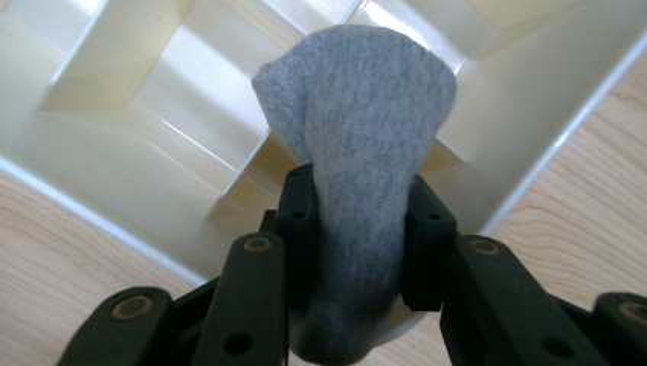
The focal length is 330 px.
The camera sees the spot at (261, 48) at a depth of 14 cm.
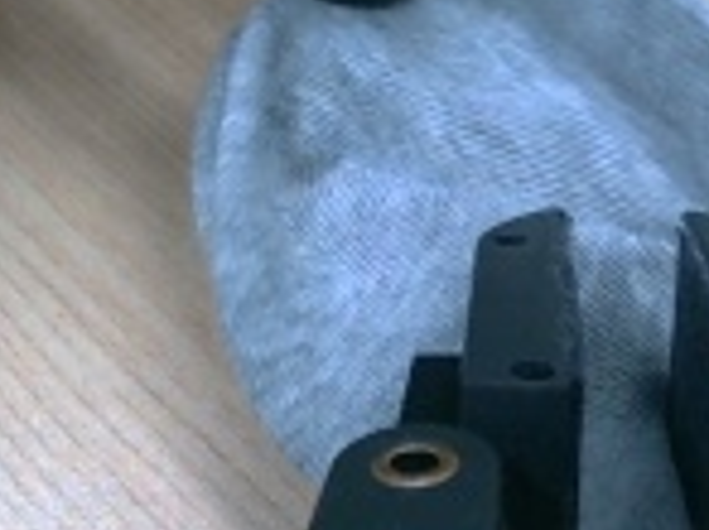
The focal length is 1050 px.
The camera sees the spot at (658, 185) at a depth of 10 cm.
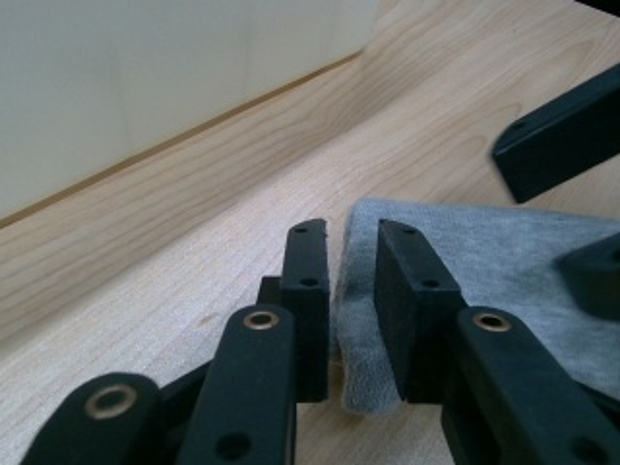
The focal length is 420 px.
The camera sees the spot at (161, 61) at a depth of 14 cm.
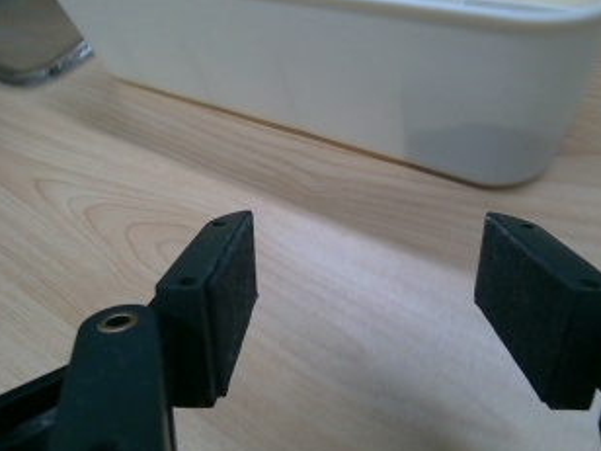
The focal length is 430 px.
The camera sees the spot at (475, 407) at a depth of 13 cm.
